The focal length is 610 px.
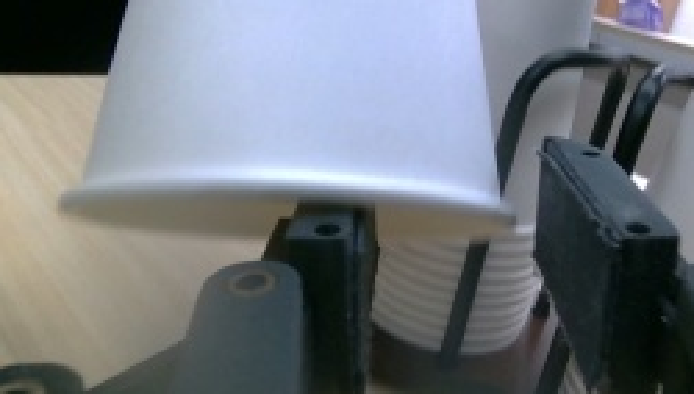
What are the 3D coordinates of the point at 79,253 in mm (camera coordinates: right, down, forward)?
(-111, 23, 267)

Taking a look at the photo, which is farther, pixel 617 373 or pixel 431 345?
pixel 431 345

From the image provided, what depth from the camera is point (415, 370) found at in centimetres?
21.7

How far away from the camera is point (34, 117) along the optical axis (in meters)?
0.400

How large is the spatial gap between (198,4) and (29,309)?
0.188 m

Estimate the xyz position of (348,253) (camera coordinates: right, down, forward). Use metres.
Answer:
(0.000, 0.006, 0.070)

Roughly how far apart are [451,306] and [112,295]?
0.130 meters

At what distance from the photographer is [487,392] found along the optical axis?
21.6 centimetres

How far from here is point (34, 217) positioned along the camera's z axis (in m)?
0.289

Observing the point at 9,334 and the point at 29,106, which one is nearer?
the point at 9,334

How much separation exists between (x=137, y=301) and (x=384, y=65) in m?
0.194

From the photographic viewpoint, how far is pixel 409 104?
0.079 m

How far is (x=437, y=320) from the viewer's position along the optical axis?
220 millimetres

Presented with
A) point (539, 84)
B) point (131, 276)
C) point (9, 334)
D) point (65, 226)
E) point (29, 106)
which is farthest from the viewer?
point (29, 106)

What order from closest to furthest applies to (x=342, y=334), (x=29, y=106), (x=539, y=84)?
(x=342, y=334)
(x=539, y=84)
(x=29, y=106)

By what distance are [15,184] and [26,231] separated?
0.163ft

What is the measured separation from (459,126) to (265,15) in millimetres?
30

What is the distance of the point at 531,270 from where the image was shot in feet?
0.717

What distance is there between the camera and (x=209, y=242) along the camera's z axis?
29.1 centimetres

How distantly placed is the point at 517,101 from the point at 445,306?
3.17 inches

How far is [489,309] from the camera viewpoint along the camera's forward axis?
21.8 centimetres

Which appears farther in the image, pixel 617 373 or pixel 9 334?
pixel 9 334

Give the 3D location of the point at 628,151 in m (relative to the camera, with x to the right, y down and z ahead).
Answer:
(0.076, -0.012, 0.156)
